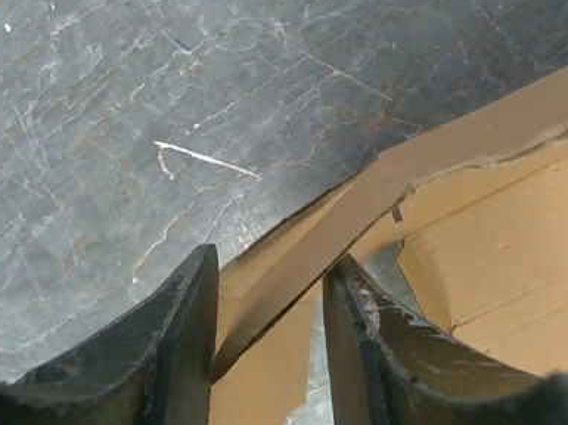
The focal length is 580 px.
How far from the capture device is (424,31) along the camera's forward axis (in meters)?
0.325

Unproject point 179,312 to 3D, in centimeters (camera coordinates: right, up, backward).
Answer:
(-1.8, -1.7, -10.0)

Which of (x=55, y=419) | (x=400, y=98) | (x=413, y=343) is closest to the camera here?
(x=55, y=419)

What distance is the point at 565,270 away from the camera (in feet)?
1.075

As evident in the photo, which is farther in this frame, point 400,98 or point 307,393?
point 307,393

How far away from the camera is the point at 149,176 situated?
351 mm

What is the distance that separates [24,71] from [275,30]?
16.1 cm

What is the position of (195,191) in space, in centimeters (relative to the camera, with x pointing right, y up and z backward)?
(-5.4, 1.3, -34.9)

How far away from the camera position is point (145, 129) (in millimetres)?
349

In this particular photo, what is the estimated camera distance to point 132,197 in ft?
1.161

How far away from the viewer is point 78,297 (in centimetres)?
36.4

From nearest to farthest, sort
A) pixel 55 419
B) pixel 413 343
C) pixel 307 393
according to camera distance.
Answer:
pixel 55 419 < pixel 413 343 < pixel 307 393

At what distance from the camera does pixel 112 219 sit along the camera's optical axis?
35.7 centimetres

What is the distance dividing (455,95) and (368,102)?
49mm

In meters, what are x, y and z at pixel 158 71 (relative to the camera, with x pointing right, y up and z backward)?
(-0.076, 0.086, -0.345)

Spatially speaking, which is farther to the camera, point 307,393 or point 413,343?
point 307,393

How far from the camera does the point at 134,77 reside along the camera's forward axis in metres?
0.347

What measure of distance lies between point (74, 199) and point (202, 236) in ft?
0.281

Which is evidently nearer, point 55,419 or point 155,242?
point 55,419

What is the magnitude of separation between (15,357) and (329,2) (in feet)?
0.979

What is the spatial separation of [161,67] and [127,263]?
123 millimetres

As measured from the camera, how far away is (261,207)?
1.132 feet

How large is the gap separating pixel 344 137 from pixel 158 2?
0.457ft
